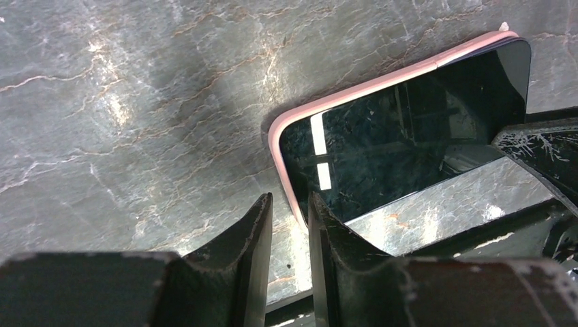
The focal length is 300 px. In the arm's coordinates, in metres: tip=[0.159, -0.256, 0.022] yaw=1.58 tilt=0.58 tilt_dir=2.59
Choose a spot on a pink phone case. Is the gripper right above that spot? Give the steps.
Pink phone case: pixel (392, 78)
Spot straight below the gripper: (285, 194)
Error right in the image ~ 0.057 m
Error up in the image ~ 0.057 m
Image right, in the arm's axes = (cos(yaw), sin(yaw)) = (cos(1.58), sin(1.58)) = (-0.009, 1.000)
Image up, in the arm's axes = (-sin(yaw), cos(yaw)) = (-1.000, -0.009)
Move = error right * image right + error up * image up = 0.057 * (-0.009, 1.000) + 0.057 * (-1.000, -0.009) = (-0.058, 0.056) m
Goal = tip + move = (0.159, -0.256) + (-0.058, 0.056) = (0.101, -0.200) m
Distance to move = sqrt((-0.058)**2 + 0.056**2) = 0.081 m
Lined up (within 0.02 m)? 0.081 >= 0.02, so no
